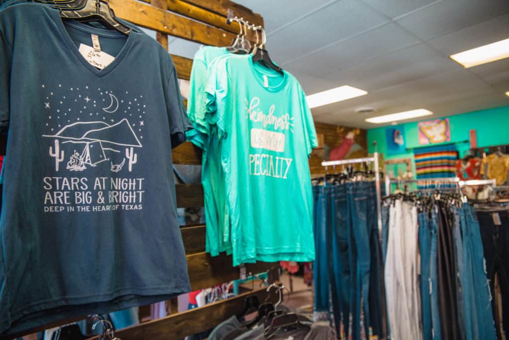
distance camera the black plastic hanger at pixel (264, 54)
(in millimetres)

1408

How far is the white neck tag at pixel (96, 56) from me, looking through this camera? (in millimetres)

1006

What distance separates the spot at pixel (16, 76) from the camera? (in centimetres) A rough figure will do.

87

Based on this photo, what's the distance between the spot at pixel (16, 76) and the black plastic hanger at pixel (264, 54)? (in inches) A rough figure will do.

32

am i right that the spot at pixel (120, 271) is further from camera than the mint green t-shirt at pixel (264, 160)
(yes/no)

No

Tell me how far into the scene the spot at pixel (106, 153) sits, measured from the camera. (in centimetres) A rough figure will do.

98

